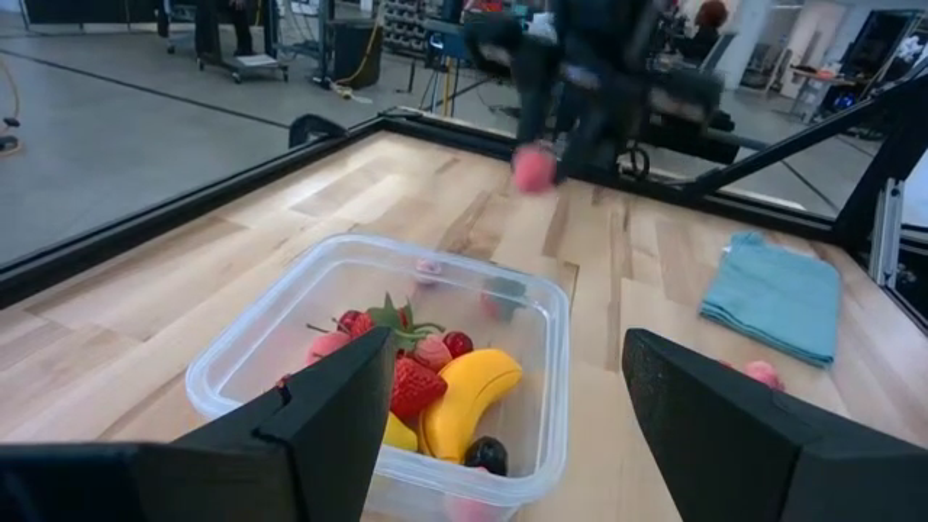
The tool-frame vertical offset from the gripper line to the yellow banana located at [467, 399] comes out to 12.3 centimeters down.
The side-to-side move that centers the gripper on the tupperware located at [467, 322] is 1.2 centimeters to the left.
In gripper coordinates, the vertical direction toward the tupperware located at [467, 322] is down.
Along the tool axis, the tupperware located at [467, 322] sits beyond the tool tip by 24.0 centimeters.
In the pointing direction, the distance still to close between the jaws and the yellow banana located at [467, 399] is 15.0 centimeters.
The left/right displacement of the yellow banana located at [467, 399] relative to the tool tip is 1.1 centimeters to the left.
